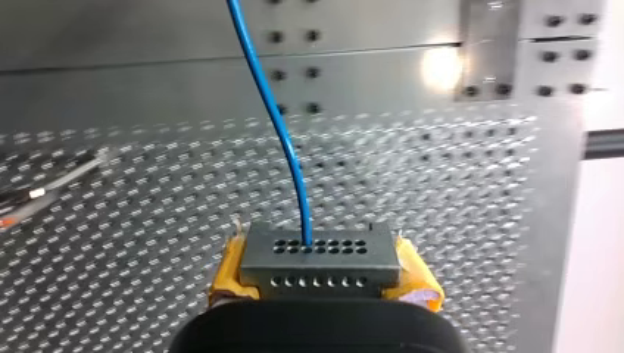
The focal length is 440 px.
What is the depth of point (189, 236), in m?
0.425
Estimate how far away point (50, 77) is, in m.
0.377
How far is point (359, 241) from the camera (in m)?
0.125
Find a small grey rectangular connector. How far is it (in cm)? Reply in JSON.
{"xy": [345, 268], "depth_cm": 11.5}
